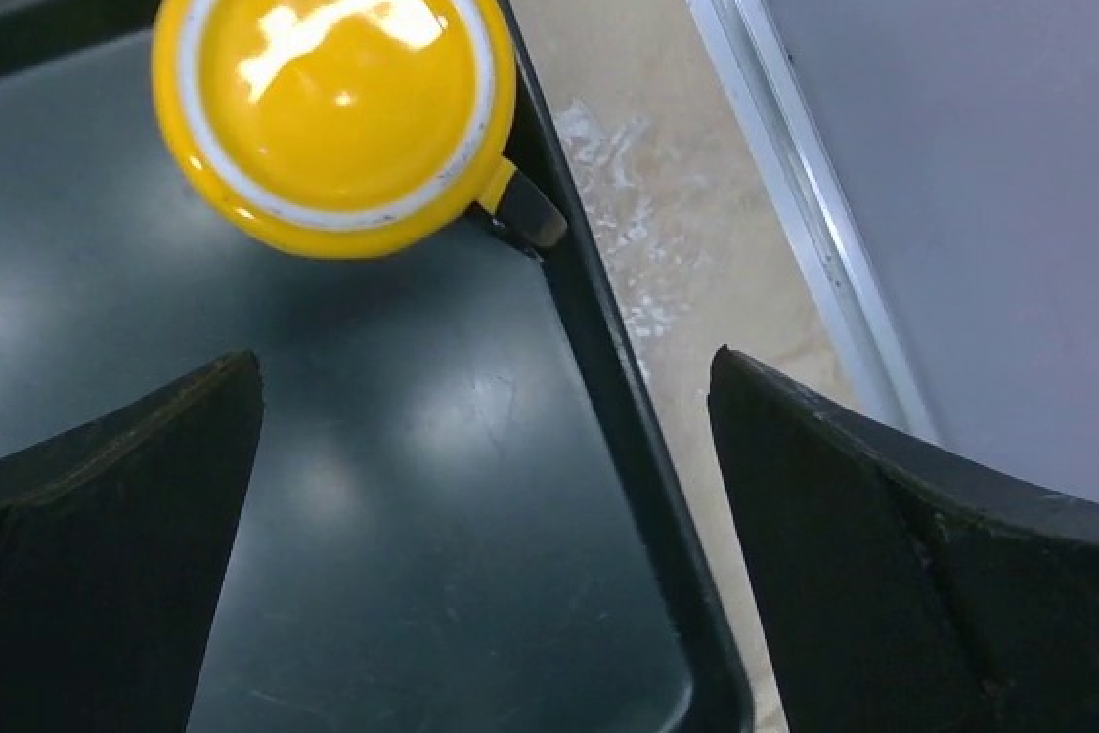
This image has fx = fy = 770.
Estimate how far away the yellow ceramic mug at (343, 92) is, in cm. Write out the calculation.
True span ~ 8.0 cm
Endpoints: (169, 144), (511, 44)
Span in the image = sqrt((511 - 169)**2 + (144 - 44)**2) = 356 px
Distance from the camera = focal length * true span / span in the image = 770 * 8.0 / 356 = 17.3 cm
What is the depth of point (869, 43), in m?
0.28
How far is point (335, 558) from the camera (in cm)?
26.9
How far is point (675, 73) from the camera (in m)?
0.28
